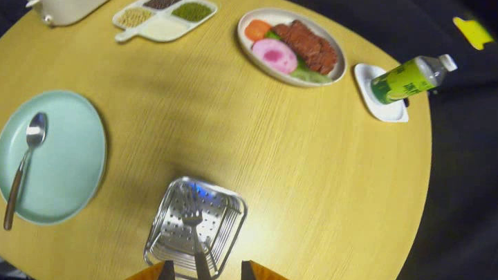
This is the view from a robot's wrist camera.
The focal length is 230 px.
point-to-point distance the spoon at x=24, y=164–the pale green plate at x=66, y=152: 9.1cm.
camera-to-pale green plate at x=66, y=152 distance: 24.5cm.
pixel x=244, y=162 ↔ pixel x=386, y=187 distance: 27.0cm.
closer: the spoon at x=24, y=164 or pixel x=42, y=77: The spoon at x=24, y=164.
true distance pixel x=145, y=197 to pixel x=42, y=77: 32.8cm.
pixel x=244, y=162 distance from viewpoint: 30.2cm.
